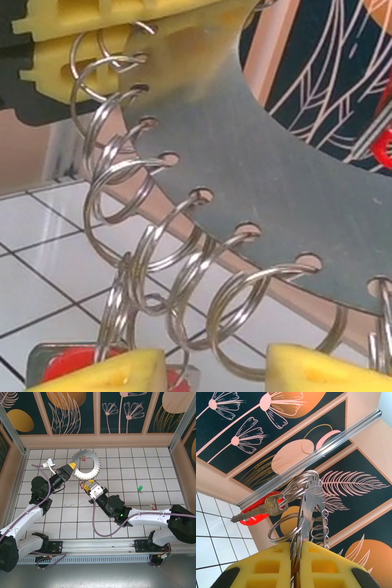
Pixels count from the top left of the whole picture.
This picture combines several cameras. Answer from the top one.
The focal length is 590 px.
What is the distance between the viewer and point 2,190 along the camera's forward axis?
0.73 m

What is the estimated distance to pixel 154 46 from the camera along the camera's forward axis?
0.467 ft

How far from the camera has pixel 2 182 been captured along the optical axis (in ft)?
2.45

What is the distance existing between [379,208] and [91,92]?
0.08m

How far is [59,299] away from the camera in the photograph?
0.56 metres

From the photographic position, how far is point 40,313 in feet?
1.77

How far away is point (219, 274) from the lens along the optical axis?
688mm

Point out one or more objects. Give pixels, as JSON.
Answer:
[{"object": "keyring", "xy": [324, 200]}]

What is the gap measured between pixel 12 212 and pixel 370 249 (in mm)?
637

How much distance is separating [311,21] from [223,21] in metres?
0.52

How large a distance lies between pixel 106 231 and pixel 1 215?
122 millimetres

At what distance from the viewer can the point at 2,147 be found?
2.560 feet

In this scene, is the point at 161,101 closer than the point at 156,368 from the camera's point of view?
No

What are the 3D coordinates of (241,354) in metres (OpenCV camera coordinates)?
(0.044, 0.150, 0.565)

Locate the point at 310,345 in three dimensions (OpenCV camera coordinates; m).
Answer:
(0.117, 0.153, 0.608)

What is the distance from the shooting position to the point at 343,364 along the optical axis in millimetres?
81

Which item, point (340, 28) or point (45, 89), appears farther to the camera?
point (340, 28)

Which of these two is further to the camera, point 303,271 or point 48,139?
point 48,139
